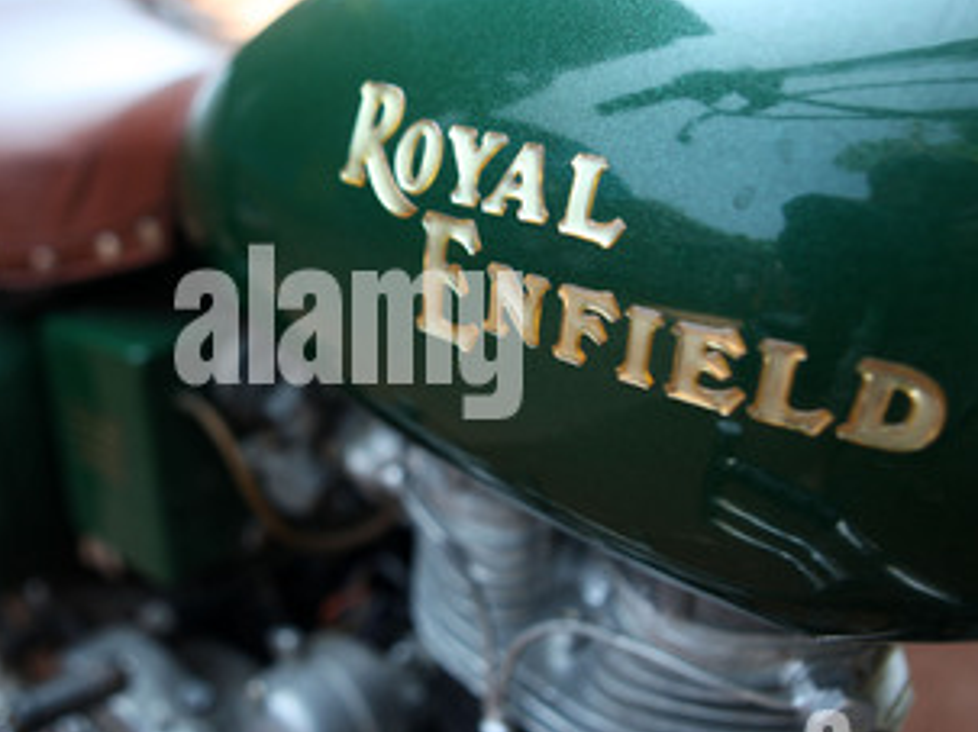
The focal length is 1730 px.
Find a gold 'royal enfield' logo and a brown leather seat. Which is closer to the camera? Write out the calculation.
Gold 'royal enfield' logo: pixel (598, 307), depth ≈ 59.1 cm
Brown leather seat: pixel (4, 108), depth ≈ 86.7 cm
Compare the depths: 59.1 < 86.7
Closer: gold 'royal enfield' logo
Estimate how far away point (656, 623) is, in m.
0.67
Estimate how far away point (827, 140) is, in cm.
55.0
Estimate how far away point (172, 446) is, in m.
0.87
